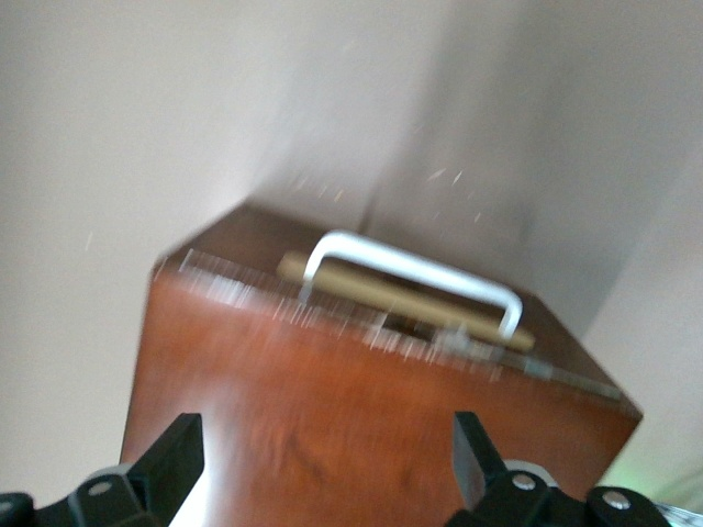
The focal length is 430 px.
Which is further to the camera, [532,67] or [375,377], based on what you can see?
[532,67]

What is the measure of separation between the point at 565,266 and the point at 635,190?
4.04 inches

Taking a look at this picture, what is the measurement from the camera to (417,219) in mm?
456

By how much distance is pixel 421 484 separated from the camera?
1.019ft

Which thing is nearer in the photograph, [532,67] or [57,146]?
[532,67]

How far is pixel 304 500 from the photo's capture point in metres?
0.319

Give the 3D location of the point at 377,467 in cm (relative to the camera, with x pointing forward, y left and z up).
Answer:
(30.7, -1.6, -14.4)

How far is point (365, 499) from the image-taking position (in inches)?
12.47

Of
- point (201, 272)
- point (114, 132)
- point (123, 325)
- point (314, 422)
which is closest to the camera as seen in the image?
point (201, 272)

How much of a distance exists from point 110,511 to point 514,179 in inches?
17.04

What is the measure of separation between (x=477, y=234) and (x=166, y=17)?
374 mm

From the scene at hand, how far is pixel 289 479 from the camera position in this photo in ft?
1.027

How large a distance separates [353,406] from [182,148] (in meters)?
0.317

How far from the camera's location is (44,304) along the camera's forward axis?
505 millimetres

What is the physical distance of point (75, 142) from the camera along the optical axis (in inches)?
17.30

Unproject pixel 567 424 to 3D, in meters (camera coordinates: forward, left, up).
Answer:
(0.289, -0.145, -0.107)

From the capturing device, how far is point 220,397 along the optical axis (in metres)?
0.291

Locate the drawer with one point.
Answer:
(406, 294)
